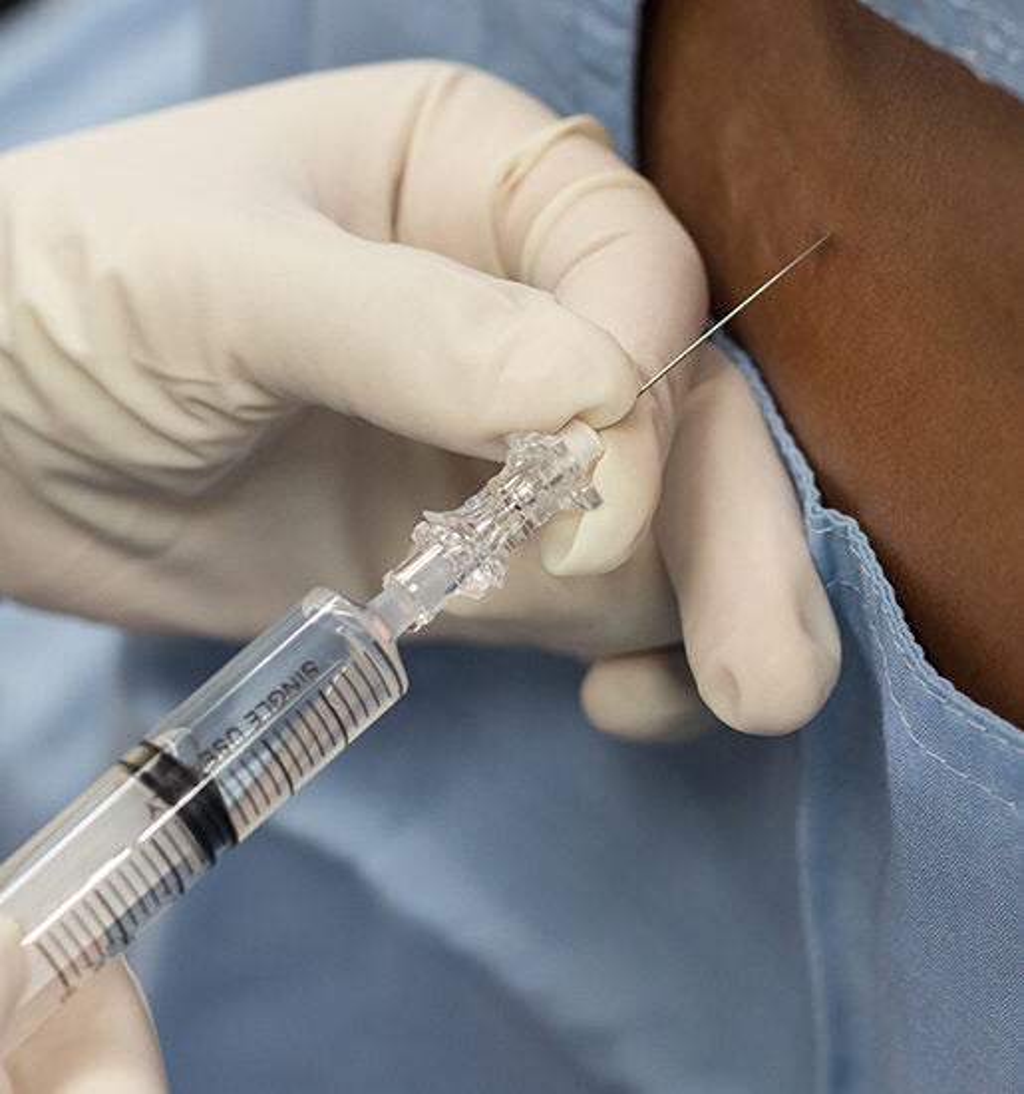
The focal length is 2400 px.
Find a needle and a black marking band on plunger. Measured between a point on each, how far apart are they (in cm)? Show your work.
Needle: pixel (730, 315), depth ≈ 28.3 cm
Black marking band on plunger: pixel (183, 796), depth ≈ 27.9 cm
Gap in the image plane ≈ 8.5 cm
Depth gap = 28.3 - 27.9 = 0.4 cm
Straight-line distance = sqrt(gap in the image plane^2 + depth gap^2) = sqrt(8.5^2 + 0.4^2) = 8.5 cm
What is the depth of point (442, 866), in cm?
34.7
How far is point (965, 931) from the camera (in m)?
0.268
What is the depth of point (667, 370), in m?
0.279
